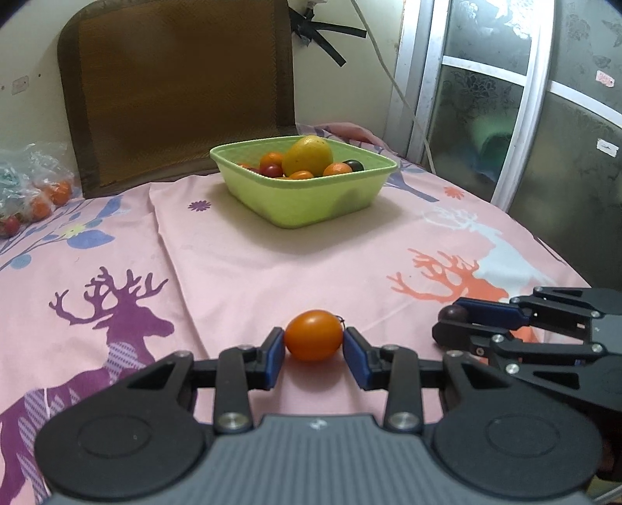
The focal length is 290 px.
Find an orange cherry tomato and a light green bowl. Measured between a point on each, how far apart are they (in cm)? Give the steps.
Orange cherry tomato: at (313, 335), depth ≈ 13.7 cm
Light green bowl: at (311, 198), depth ≈ 24.3 cm
Offset in the image plane ≈ 9.1 cm
Depth offset = 24.3 - 13.7 = 10.6 cm
Straight-line distance = sqrt(offset in the image plane^2 + depth offset^2) = sqrt(9.1^2 + 10.6^2) = 14.0 cm
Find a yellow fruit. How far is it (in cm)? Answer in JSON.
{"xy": [307, 154], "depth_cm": 30.3}
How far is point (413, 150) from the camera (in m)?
0.636
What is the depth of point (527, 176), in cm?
40.4
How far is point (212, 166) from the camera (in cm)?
39.1
